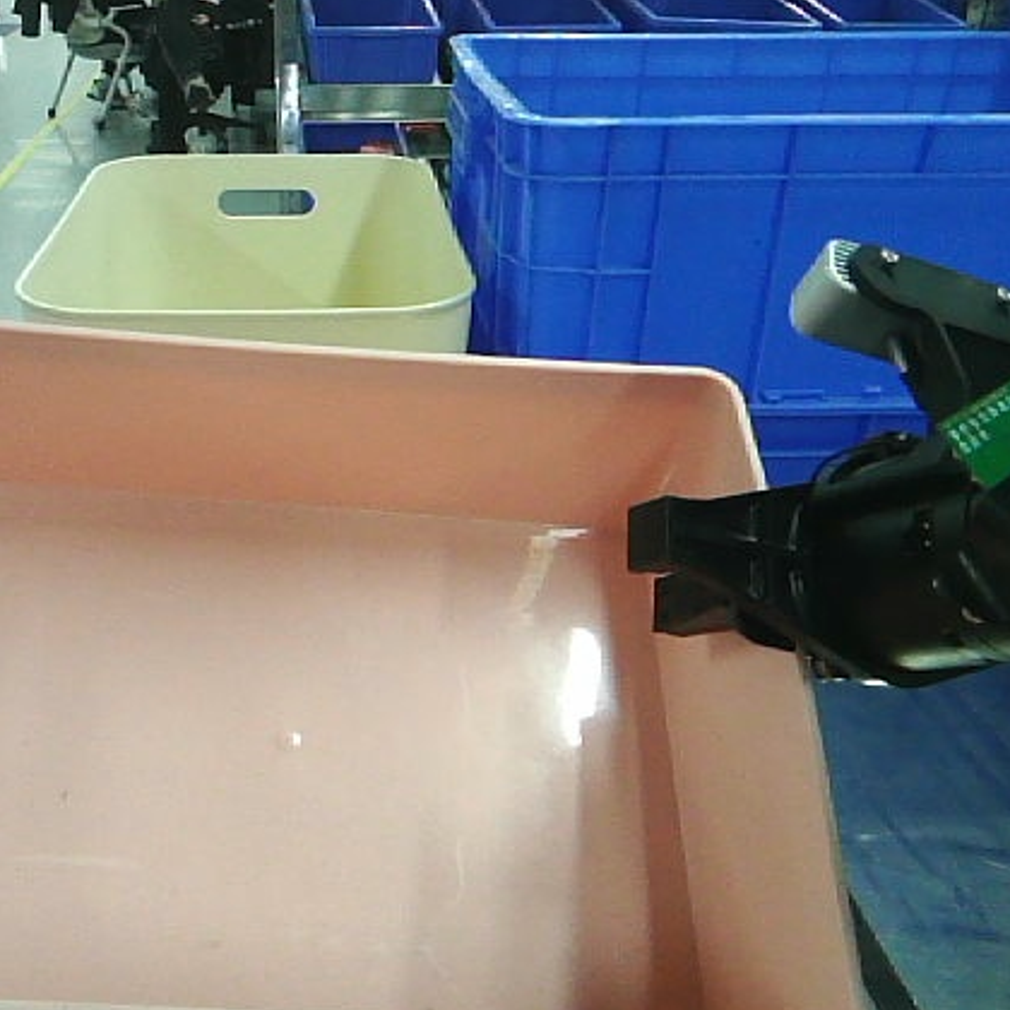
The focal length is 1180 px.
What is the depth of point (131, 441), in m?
0.493
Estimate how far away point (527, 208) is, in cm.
62.3
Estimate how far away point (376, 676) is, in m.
0.474
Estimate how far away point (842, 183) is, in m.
0.617
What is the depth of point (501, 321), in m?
0.673
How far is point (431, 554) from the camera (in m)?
0.509
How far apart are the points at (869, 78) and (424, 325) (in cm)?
48.9
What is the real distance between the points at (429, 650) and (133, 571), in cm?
12.8
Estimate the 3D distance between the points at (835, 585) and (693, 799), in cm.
12.7
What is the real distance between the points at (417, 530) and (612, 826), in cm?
14.8
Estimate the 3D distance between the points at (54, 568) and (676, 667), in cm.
25.8
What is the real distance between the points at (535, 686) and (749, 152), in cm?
31.5
